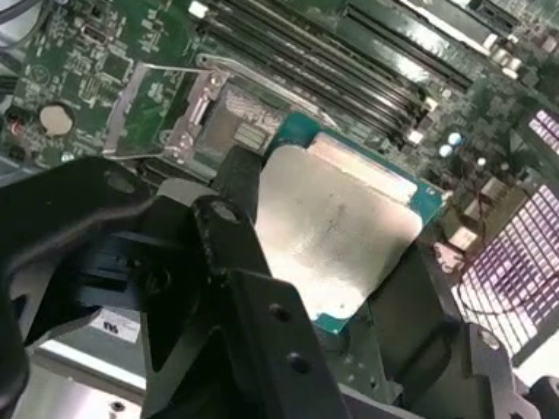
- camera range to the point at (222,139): 38 cm
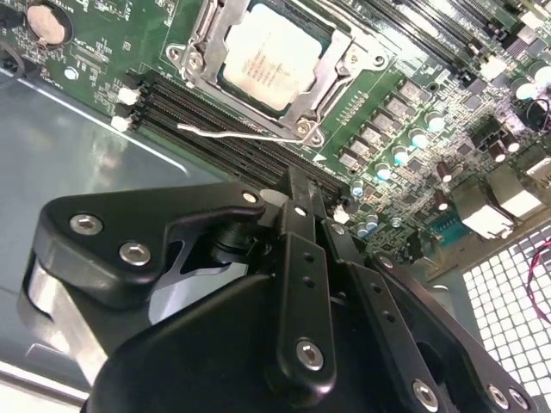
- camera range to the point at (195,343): 6 cm
